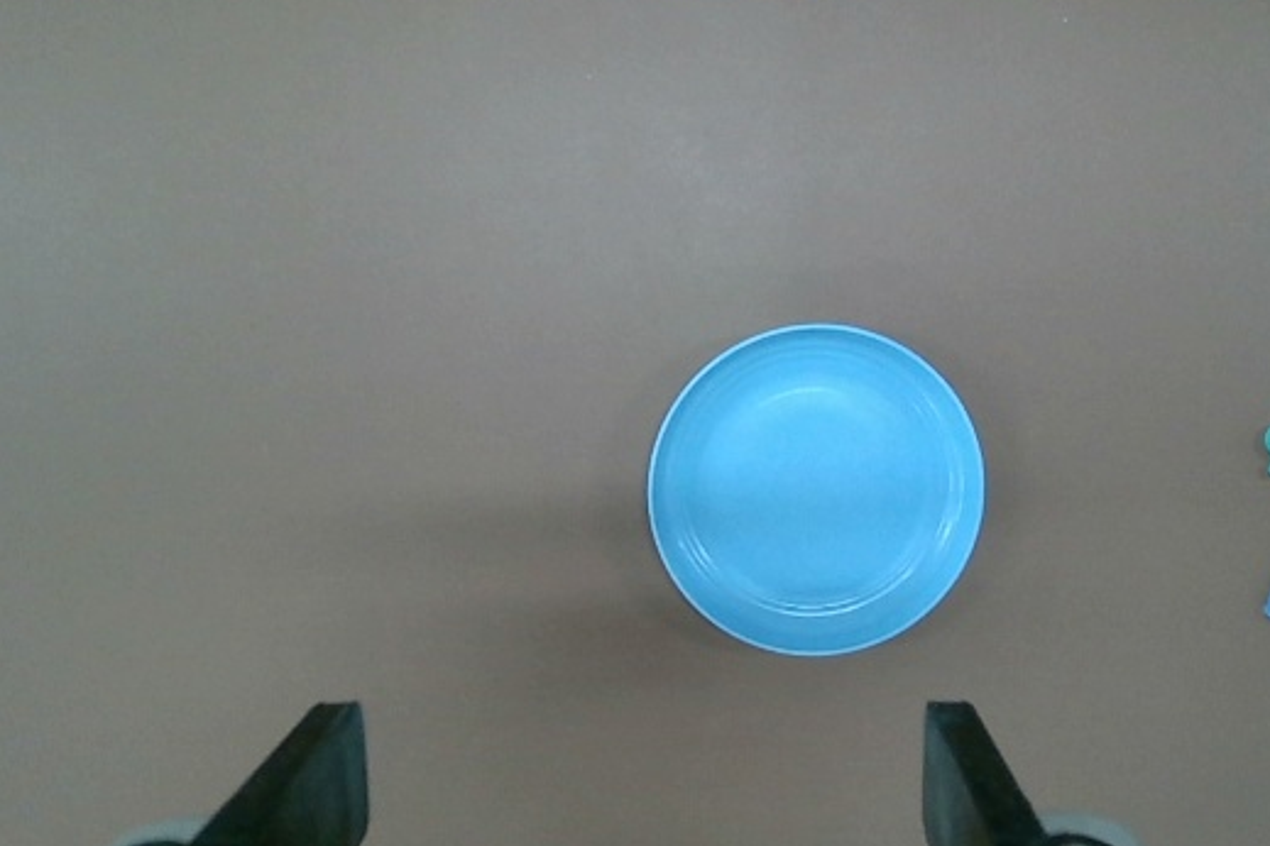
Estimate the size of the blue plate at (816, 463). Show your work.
Physical size ≈ 19.5 cm
Edges: (649, 490), (982, 490)
Size in pixels = 982 - 649 = 333 px
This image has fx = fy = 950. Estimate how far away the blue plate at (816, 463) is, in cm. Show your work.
Depth = focal length × physical size / size in pixels = 950 × 19.5 / 333 = 55.6 cm
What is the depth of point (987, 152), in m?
0.57
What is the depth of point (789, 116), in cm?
56.2
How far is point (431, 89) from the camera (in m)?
0.56
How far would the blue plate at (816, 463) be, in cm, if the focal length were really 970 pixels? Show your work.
Depth = focal length × physical size / size in pixels = 970 × 19.5 / 333 = 56.8 cm
